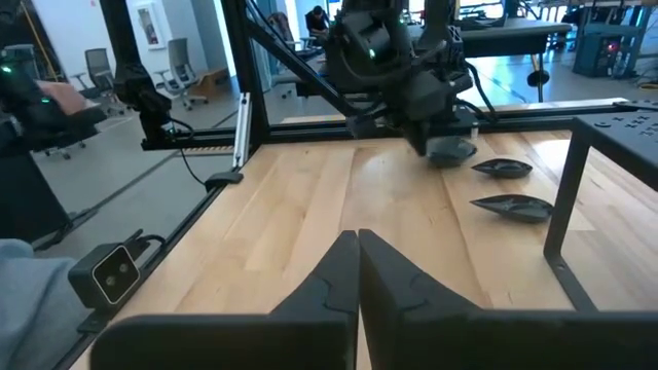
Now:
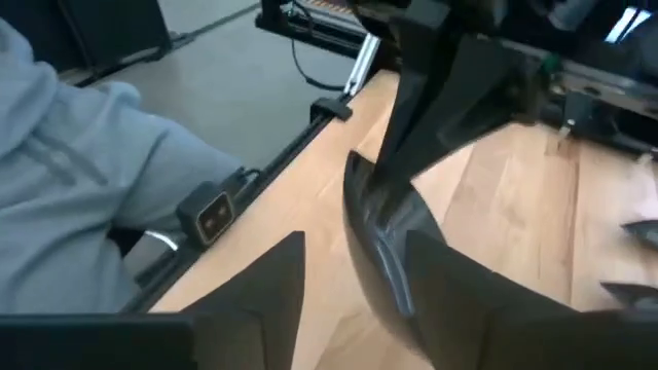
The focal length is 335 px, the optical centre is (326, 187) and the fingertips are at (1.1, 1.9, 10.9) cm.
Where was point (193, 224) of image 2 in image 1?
[91, 283]
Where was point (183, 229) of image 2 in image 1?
[83, 301]
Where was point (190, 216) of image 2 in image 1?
[84, 275]
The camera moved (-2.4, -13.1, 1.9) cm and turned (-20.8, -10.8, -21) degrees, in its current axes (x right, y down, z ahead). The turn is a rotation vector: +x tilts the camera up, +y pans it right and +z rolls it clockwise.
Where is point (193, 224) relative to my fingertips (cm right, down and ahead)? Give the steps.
Match in image 1: (91, 283)
Lens distortion: small
With the camera's turn undone = (91, 283) rotated by (20.8, 10.8, 21) degrees = (178, 87)
Shift in y = 87 - 224 = -137 px
Pixels from centre = 87 - 187 = -100 px
Depth = (focal length * move down - pixels from centre * move ahead) / shift = (335 * (-13.1) - (-100) * 1.9) / (-137) = (-4388.5 - (-190)) / (-137) = -4198.5 / (-137) = 30.6 cm
Right of the camera = (x - centre x) * depth / focal length = (193 - 326) * 30.6 / 335 = -12.1 cm
Down from the camera = (y - centre y) * depth / focal length = (224 - 187) * 30.6 / 335 = 3.4 cm
Offset = (right, down, depth) - fingertips = (-12.1, 3.4, 30.6) - (1.1, 1.9, 10.9) = (-13.2, 1.5, 19.7) cm
Between the fingers? no
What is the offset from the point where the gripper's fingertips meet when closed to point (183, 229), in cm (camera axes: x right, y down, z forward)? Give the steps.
Match in image 1: (83, 301)
Lens distortion: small
With the camera's turn undone = (83, 301) rotated by (20.8, 10.8, 21) degrees = (169, 100)
Shift in y = 100 - 229 = -129 px
Pixels from centre = 100 - 187 = -87 px
Depth = (focal length * move down - pixels from centre * move ahead) / shift = (335 * (-13.1) - (-87) * 1.9) / (-129) = (-4388.5 - (-165.3)) / (-129) = -4223.2 / (-129) = 32.7 cm
Right of the camera = (x - centre x) * depth / focal length = (183 - 326) * 32.7 / 335 = -14.0 cm
Down from the camera = (y - centre y) * depth / focal length = (229 - 187) * 32.7 / 335 = 4.1 cm
Offset = (right, down, depth) - fingertips = (-14.0, 4.1, 32.7) - (1.1, 1.9, 10.9) = (-15.1, 2.2, 21.8) cm
Between the fingers? no
